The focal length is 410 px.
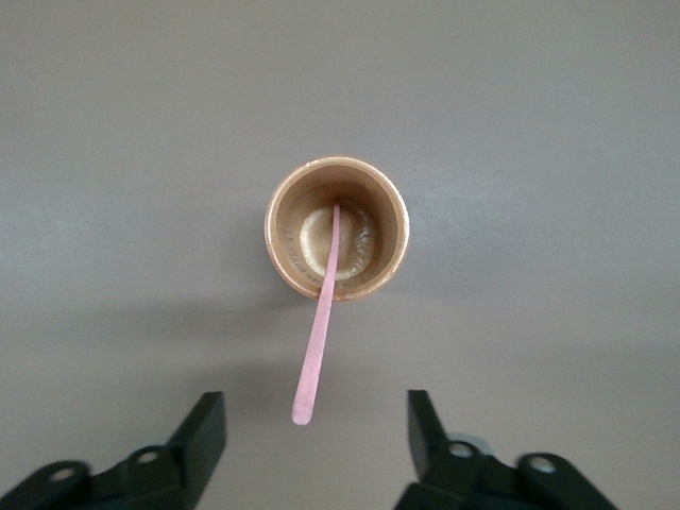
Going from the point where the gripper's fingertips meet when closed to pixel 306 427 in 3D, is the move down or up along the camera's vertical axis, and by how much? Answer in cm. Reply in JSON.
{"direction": "down", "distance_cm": 8.7}

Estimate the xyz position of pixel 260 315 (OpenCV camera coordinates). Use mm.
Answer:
(-70, 50, 351)

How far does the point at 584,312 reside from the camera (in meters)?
0.353

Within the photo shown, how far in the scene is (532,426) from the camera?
352 mm

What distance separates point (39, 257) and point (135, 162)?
11.6 centimetres

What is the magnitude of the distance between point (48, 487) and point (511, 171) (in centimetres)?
35.8

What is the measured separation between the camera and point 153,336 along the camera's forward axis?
0.351 metres

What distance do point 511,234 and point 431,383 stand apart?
0.145 m

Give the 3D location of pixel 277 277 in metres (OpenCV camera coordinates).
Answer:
(-0.055, 0.018, 0.351)

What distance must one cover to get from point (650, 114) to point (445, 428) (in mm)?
326

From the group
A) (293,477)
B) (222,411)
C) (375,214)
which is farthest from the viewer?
(293,477)

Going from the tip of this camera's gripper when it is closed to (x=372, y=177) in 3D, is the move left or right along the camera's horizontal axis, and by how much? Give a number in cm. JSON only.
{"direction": "right", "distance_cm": 2.8}

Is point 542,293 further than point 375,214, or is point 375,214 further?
point 542,293

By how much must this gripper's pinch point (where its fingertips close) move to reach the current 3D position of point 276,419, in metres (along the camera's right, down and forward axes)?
(-0.045, 0.079, 0.187)

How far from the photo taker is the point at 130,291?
1.151 feet

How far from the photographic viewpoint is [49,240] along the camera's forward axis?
350 mm

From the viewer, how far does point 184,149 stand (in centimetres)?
35.2

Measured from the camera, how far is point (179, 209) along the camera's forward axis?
351mm

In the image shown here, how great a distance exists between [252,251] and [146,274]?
94 mm

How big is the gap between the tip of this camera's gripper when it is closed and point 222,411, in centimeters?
3.6

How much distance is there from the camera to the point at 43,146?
1.151 ft

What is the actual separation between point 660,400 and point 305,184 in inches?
14.07

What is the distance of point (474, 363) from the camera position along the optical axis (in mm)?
352

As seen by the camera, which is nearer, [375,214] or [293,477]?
[375,214]

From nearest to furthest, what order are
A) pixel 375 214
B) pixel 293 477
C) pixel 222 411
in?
pixel 222 411 < pixel 375 214 < pixel 293 477

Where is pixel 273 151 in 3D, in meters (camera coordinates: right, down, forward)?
(-0.059, -0.090, 0.352)
